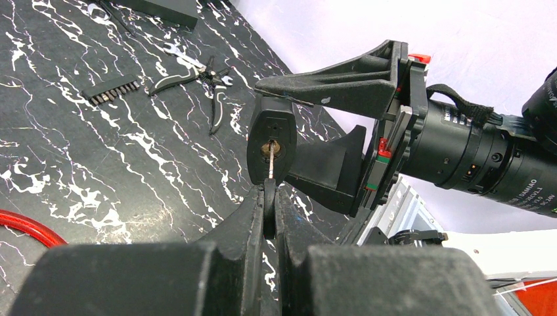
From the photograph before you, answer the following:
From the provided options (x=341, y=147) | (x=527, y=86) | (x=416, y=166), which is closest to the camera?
(x=416, y=166)

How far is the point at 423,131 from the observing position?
0.181m

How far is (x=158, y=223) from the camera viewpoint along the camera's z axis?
35.5 centimetres

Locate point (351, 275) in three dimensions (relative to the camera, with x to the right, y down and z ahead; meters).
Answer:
(0.009, 0.013, 0.032)

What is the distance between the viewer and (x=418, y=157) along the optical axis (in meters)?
0.186

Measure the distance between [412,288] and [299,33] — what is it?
2.267 ft

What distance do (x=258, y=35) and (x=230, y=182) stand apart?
39.9cm

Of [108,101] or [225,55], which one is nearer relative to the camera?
[108,101]

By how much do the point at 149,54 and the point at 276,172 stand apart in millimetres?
403

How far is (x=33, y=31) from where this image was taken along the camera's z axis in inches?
15.32

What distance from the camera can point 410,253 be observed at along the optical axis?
0.033 m

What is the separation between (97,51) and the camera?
426mm

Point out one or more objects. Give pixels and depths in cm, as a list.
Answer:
- key [270, 168]: 16.5 cm
- padlock [263, 126]: 16.3 cm

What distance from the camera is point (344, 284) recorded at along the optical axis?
31 mm

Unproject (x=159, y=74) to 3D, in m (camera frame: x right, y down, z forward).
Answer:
(-0.187, -0.141, 0.466)

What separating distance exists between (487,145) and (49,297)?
0.702ft

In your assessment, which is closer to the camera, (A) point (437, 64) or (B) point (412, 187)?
(A) point (437, 64)

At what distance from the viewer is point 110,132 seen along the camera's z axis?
14.90 inches
